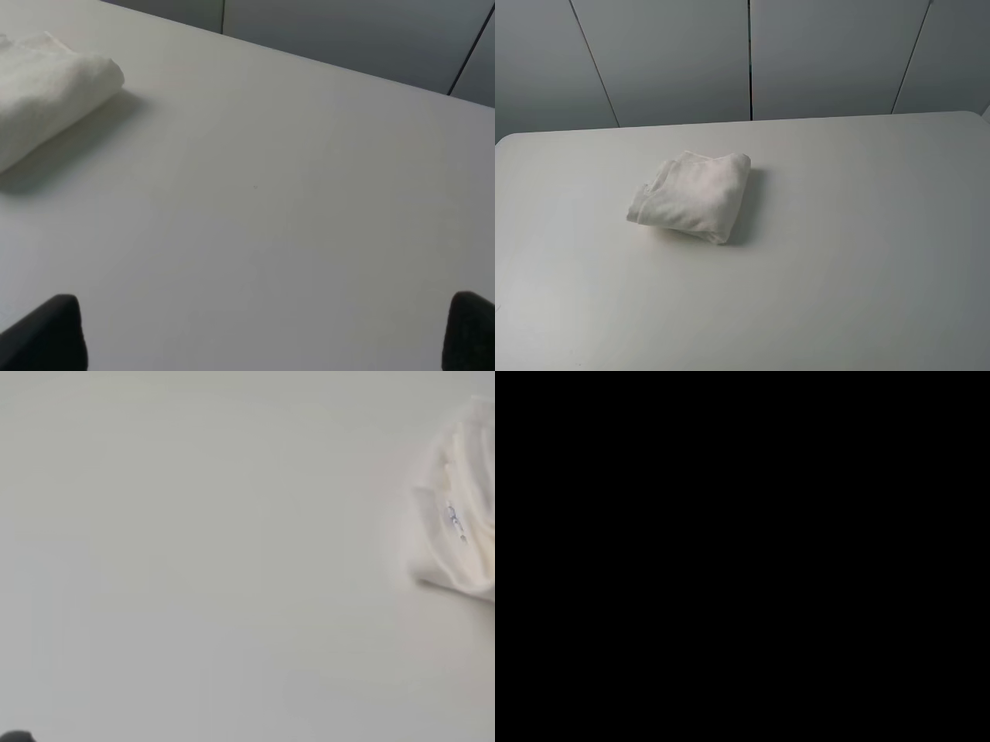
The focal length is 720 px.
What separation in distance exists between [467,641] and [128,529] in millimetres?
236

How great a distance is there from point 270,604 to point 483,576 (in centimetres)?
12.9

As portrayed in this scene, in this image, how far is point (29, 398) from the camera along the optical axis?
0.595 m

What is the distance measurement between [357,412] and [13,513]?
0.280m

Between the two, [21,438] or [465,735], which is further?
[21,438]

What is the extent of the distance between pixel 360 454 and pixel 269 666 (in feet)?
0.688

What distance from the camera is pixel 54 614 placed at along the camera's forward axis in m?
0.453

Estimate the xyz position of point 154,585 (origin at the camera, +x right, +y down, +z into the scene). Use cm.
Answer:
(-6.1, 1.9, 46.8)

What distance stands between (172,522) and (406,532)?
163 millimetres

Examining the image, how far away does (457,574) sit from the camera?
430mm

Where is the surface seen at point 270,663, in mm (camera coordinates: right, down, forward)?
(14, 63, 426)

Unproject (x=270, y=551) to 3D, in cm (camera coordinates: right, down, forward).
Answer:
(1.6, -0.4, 49.0)

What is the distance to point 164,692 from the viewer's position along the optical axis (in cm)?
41.2

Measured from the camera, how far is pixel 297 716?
40.0cm

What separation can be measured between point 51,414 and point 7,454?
2.14 inches

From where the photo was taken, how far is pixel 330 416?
588 millimetres

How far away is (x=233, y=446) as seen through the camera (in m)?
0.562

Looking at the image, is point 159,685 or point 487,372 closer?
point 159,685

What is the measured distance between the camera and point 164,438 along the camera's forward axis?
0.567m

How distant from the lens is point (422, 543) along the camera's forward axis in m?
0.464

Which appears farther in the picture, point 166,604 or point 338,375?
point 338,375
